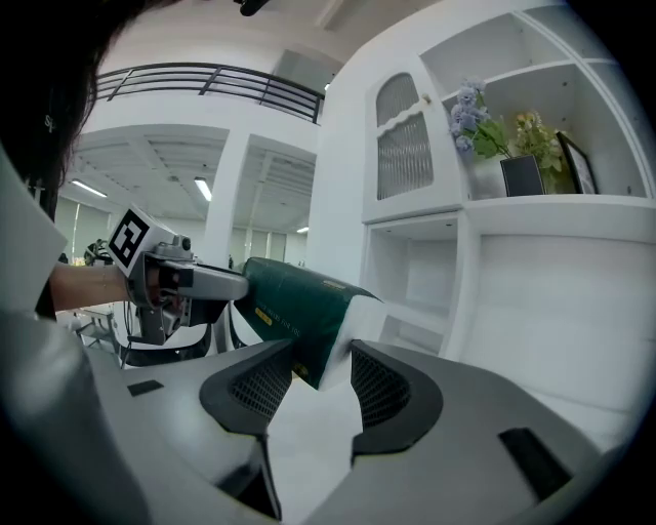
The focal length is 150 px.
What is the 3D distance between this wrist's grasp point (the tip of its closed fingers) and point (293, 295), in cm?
3.5

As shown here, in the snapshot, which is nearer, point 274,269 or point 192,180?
point 274,269

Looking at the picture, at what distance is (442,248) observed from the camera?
48.8cm

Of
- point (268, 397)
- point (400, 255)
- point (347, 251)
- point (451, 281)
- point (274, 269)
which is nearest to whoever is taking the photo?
point (268, 397)

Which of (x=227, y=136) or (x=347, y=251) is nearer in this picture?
(x=347, y=251)

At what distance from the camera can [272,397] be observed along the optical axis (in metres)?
0.079

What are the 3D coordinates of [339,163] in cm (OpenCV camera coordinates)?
(10.3, -82.4, 117.0)

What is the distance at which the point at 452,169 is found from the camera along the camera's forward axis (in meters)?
0.248

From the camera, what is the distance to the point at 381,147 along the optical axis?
434mm

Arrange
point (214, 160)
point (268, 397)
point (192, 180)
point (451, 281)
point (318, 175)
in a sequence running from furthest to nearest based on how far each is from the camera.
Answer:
point (192, 180) → point (214, 160) → point (318, 175) → point (451, 281) → point (268, 397)

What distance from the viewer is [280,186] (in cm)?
279.2

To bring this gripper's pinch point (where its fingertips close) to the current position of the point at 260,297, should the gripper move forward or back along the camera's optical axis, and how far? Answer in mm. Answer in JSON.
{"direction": "forward", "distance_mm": 29}

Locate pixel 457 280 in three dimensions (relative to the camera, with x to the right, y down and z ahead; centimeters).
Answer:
(25.9, 3.7, 25.5)

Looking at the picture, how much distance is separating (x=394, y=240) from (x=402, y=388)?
554 millimetres

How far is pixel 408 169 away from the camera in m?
0.354

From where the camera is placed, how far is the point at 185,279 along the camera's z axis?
0.408 feet

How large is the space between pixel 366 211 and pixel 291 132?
1725 mm

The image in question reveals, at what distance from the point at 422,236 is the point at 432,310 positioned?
0.907ft

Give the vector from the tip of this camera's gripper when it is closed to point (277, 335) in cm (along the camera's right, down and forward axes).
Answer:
(-3.5, 0.9, 1.2)

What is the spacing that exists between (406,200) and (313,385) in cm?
41.6

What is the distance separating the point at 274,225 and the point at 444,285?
5255 mm

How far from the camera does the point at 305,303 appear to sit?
112 millimetres

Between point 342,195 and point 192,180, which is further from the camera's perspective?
point 192,180

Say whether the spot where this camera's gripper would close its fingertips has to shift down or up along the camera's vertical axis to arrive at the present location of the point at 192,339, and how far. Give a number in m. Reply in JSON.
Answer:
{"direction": "down", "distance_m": 0.363}

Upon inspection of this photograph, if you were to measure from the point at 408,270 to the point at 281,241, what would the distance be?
5.441 meters

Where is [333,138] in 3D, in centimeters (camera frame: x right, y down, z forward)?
(6.1, -121.1, 129.2)

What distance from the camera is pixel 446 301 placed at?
458 mm
